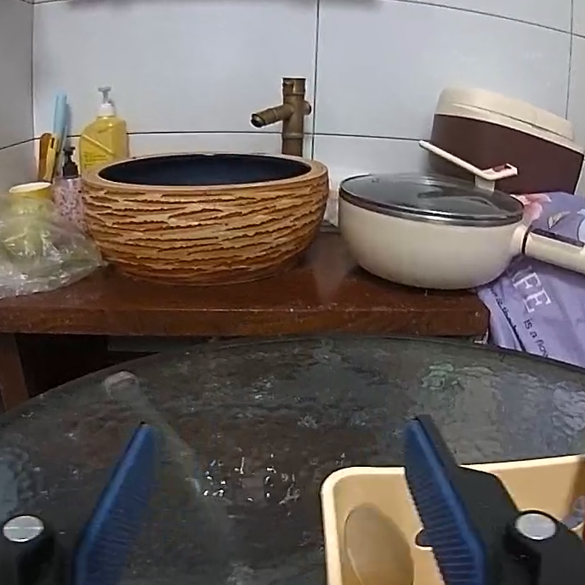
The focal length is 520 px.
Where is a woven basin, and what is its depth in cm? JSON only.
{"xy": [181, 215], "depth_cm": 64.0}
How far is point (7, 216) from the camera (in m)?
0.706
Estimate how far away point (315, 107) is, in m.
1.016
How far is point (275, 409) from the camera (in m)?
0.461
